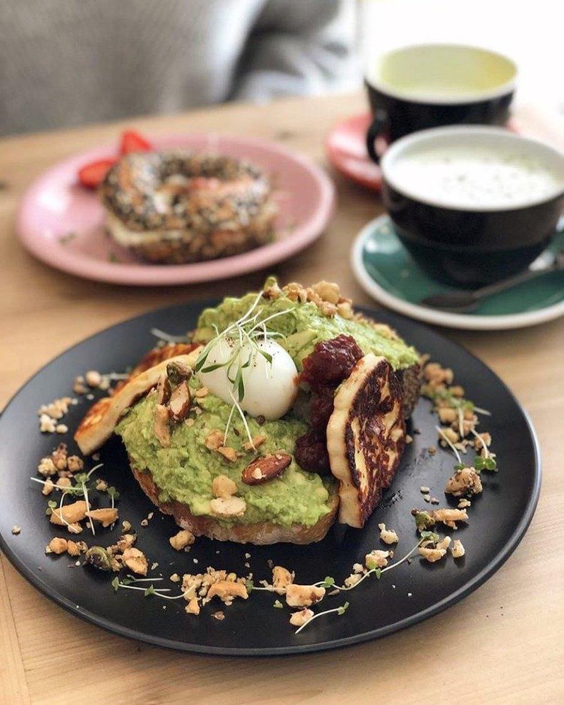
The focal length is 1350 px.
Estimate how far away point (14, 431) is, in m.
0.630
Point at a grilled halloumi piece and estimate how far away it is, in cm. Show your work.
Pixel: (366, 436)
Edge pixels: (355, 525), (375, 356)
Span in pixels = sqrt((375 - 355)^2 + (525 - 356)^2) = 170 px
Real span ≈ 7.3 cm
Distance from the camera = focal length * real span / span in pixels = 1350 * 7.3 / 170 = 58.0 cm
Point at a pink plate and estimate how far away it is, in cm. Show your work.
Pixel: (101, 259)
Edge pixels: (19, 233), (331, 199)
Span in pixels = sqrt((331 - 19)^2 + (233 - 199)^2) = 314 px
Real span ≈ 20.0 cm
Distance from the camera = focal length * real span / span in pixels = 1350 * 20.0 / 314 = 86.0 cm
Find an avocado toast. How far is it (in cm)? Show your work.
Pixel: (244, 426)
Edge pixels: (84, 451), (419, 378)
Span in pixels = sqrt((419 - 84)^2 + (451 - 378)^2) = 343 px
Real span ≈ 14.9 cm
Distance from the camera = focal length * real span / span in pixels = 1350 * 14.9 / 343 = 58.6 cm
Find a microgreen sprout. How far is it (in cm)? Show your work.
Pixel: (237, 357)
Edge pixels: (224, 443), (261, 291)
Span in pixels = sqrt((261 - 224)^2 + (443 - 291)^2) = 156 px
Real span ≈ 6.9 cm
Distance from the camera = focal length * real span / span in pixels = 1350 * 6.9 / 156 = 59.7 cm
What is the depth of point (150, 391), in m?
0.613
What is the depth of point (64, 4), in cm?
115.1
